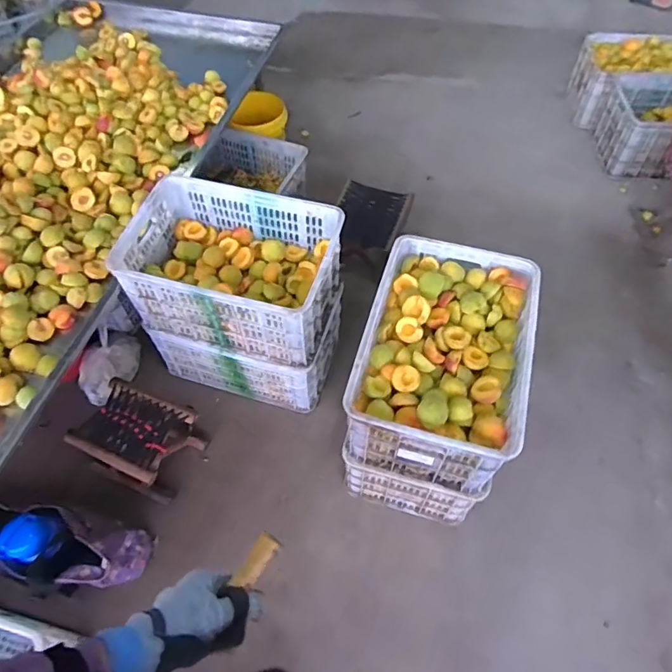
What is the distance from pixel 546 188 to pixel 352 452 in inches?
65.17

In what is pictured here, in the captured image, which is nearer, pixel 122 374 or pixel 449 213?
pixel 122 374

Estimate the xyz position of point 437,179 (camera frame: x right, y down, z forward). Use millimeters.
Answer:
(466, -720, 2298)

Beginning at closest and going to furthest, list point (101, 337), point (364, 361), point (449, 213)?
1. point (364, 361)
2. point (101, 337)
3. point (449, 213)

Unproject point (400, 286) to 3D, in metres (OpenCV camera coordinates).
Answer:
(0.162, -0.124, 1.260)

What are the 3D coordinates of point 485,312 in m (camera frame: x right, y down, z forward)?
(0.356, -0.055, 1.191)

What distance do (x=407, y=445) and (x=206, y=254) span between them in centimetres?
78.1

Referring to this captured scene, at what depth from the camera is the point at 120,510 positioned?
1.43 meters

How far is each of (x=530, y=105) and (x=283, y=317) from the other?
6.870 ft

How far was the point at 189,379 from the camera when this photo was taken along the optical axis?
1.68 metres

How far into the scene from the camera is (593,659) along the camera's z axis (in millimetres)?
1217

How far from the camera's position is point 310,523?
1405 millimetres

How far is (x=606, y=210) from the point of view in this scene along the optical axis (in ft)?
7.03

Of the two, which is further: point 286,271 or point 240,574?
point 286,271

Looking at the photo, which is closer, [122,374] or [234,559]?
[234,559]

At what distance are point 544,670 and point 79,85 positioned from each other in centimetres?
222.0

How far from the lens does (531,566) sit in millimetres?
1330

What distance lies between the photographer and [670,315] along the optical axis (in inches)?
72.38

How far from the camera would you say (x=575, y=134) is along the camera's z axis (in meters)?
2.40

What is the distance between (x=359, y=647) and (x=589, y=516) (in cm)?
71.0

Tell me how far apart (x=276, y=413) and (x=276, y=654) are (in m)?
0.65

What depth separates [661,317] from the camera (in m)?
1.84

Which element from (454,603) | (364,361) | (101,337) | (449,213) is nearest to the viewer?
(364,361)
